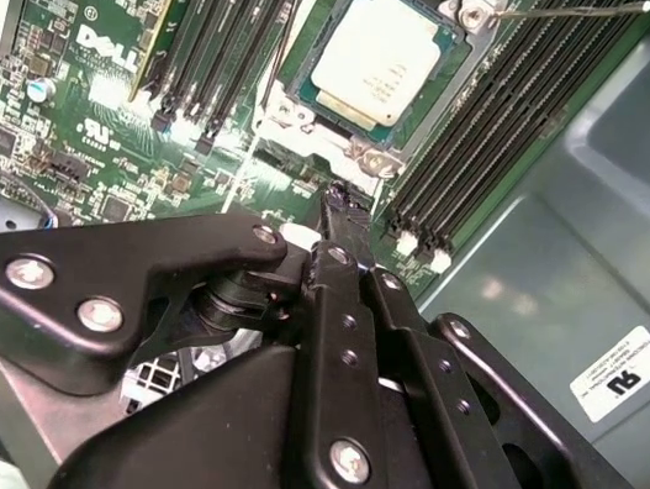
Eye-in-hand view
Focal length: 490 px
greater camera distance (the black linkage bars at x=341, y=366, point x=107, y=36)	point x=107, y=36
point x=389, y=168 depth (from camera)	23 cm
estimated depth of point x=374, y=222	25 cm
